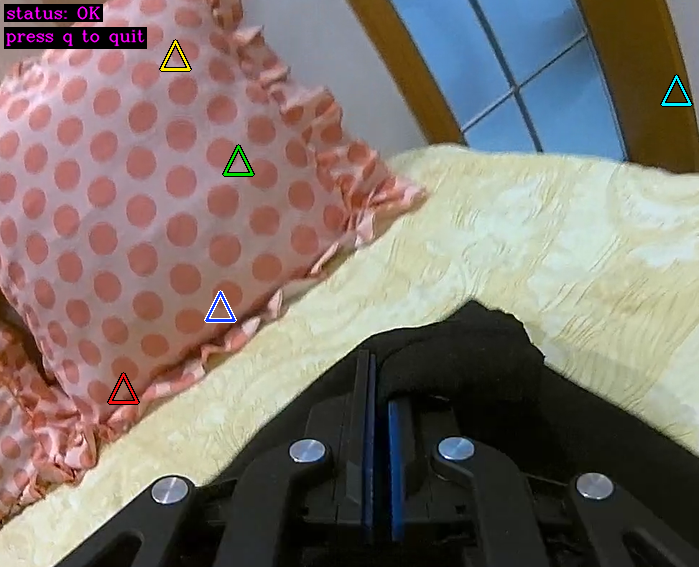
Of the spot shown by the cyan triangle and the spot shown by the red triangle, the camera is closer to the spot shown by the red triangle.
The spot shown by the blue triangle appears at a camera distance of 39.3 centimetres.
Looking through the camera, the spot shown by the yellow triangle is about 35.3 centimetres away.
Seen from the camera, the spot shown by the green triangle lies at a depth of 37.7 centimetres.
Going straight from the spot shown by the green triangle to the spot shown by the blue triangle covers 13.2 centimetres.
